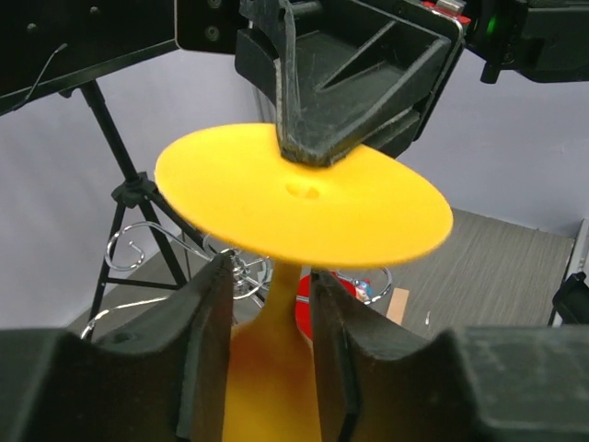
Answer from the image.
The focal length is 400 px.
Depth reading at pixel <500, 80>, in centimeters? Leave out the unit.

68.4

What distance is pixel <93, 144> from the camera at, in centimeters? Leave out the unit.

70.7

Depth estimate for pixel <169, 87>, please. (Unit: centimeters) Leave out the unit.

80.0

Could you work out the distance between pixel <298, 350> and pixel <83, 188>, in centimeters? Leave out the unit.

71.1

I need to know if pixel <432, 236> is closer than 4 centimetres to the camera. True or false?

False.

Tell me the distance from the viewpoint to pixel <83, 188>. (Unit: centimeters) Leave out the unit.

71.4

